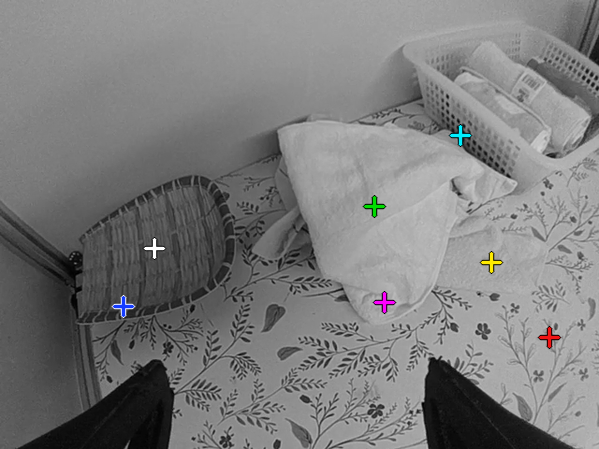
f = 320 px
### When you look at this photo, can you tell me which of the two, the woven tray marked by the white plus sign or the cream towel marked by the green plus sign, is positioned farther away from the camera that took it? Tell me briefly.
The woven tray is farther.

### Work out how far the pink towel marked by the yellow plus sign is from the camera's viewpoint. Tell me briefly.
Maybe 0.280 metres.

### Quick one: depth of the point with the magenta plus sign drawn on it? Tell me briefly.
It's 0.286 metres away.

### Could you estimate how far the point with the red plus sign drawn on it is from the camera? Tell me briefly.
Close to 0.241 metres.

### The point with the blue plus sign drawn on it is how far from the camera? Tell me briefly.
0.304 metres, roughly.

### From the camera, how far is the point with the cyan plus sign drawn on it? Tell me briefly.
It's roughly 0.369 metres from the lens.

